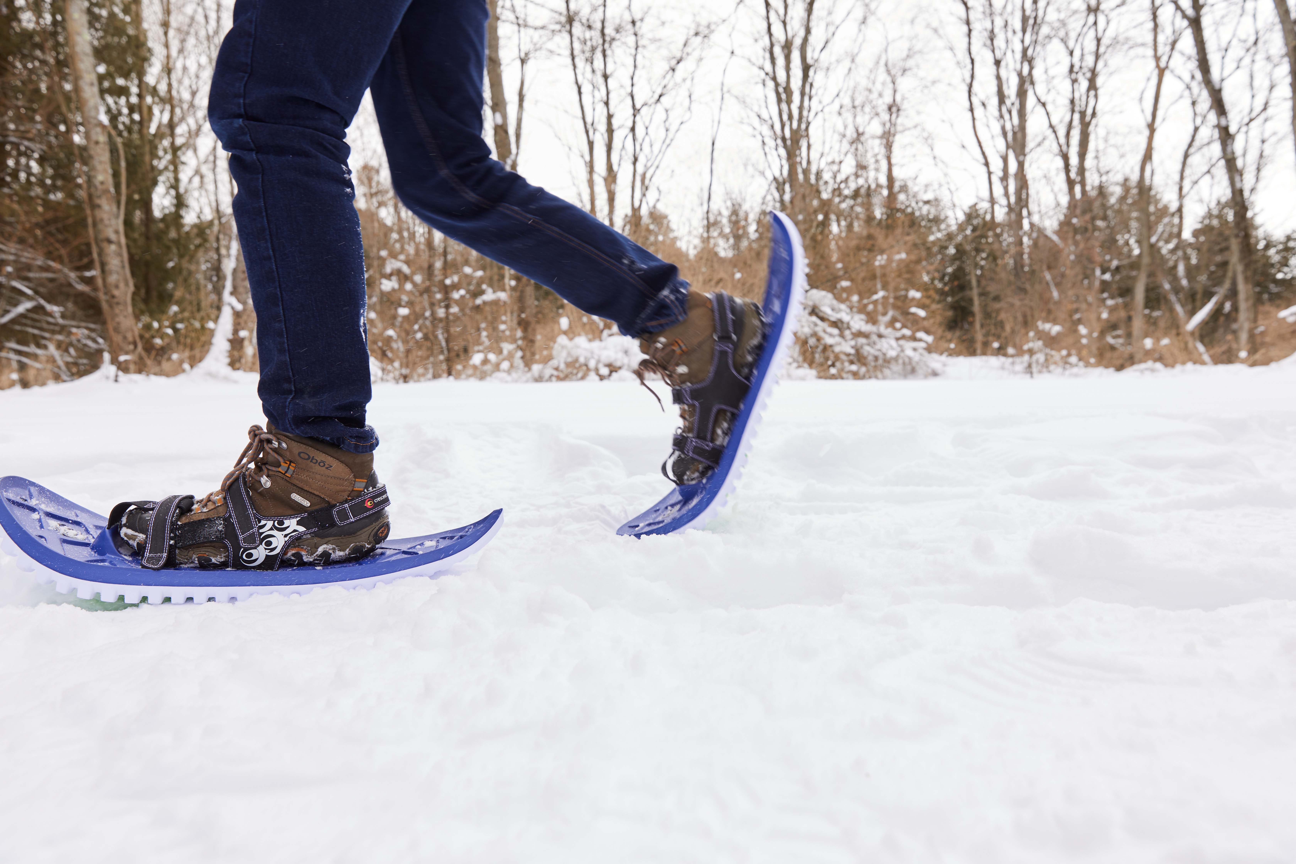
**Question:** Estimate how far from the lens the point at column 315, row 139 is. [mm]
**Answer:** 793 millimetres.

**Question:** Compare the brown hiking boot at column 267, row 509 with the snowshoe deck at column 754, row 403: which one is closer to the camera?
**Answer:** The brown hiking boot.

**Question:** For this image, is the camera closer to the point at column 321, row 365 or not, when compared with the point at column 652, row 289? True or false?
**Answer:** True.

